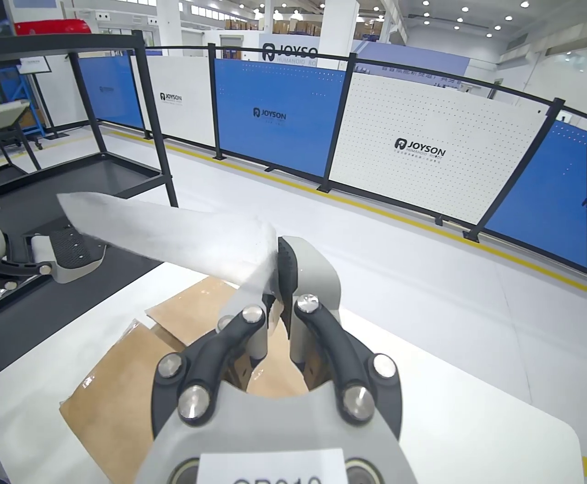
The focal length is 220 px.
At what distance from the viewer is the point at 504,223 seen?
5.914 feet

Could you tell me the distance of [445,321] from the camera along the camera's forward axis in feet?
4.078

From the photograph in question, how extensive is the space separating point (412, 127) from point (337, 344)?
7.372 feet

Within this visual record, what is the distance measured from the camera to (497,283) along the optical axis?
153.3 cm

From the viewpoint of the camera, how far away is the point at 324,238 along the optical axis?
5.672 feet

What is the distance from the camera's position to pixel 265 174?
8.304 feet

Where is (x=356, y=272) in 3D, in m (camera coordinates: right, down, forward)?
(0.475, 0.216, 1.485)

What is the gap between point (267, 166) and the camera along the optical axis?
2.604 m

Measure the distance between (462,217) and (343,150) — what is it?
126.6cm

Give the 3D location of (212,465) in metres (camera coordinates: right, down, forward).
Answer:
(-0.016, 0.050, 0.048)

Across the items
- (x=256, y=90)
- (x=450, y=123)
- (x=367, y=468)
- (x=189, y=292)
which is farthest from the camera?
(x=256, y=90)

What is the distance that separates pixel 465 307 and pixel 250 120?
8.200ft

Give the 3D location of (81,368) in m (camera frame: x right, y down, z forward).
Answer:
(-0.369, 0.231, 0.389)

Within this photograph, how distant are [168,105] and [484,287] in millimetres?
3634

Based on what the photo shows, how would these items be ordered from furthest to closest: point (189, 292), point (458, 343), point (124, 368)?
1. point (458, 343)
2. point (189, 292)
3. point (124, 368)

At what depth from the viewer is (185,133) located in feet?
9.062

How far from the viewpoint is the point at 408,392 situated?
404mm

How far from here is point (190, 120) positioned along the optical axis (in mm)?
2642

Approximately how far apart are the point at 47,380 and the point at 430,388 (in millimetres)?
703

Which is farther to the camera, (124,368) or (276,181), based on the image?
(276,181)

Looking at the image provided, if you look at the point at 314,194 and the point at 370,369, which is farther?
the point at 314,194

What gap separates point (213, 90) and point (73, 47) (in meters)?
2.337

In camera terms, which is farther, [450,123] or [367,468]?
[450,123]
